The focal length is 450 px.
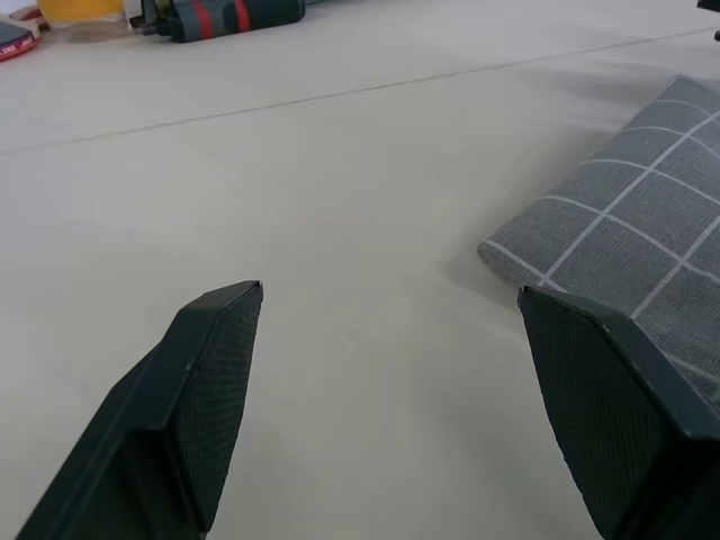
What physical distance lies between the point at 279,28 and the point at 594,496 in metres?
0.47

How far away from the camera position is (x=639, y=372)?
6.3 cm

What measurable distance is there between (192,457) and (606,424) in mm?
61

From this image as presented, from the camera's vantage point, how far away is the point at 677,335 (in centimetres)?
13.7

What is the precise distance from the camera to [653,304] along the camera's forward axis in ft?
0.47

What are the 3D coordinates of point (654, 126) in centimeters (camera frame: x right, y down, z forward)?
(13.9, -6.8, 20.5)

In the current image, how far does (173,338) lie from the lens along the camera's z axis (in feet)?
0.23

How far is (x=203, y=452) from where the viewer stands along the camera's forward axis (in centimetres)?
6.5

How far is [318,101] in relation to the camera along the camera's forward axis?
310 millimetres

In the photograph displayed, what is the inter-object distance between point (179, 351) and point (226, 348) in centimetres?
1.0

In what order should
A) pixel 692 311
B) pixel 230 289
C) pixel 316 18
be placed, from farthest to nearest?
pixel 316 18, pixel 692 311, pixel 230 289

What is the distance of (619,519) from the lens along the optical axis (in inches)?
2.54

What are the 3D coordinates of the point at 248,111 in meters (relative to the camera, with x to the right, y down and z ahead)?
(-0.075, -0.109, 0.303)

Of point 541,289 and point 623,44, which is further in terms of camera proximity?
point 623,44

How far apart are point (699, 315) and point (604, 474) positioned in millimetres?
104

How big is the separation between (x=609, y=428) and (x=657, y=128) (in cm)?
19.3

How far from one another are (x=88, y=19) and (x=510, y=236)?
0.48 metres

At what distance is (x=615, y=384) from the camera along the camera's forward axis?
65 millimetres

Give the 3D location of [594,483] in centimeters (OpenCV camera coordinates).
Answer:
(3.8, 3.4, 7.0)

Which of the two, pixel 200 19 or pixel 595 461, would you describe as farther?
pixel 200 19

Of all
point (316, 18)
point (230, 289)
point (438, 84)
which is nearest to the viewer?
point (230, 289)

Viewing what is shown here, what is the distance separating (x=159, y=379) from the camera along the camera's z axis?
0.202 feet

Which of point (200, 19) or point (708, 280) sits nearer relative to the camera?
point (708, 280)
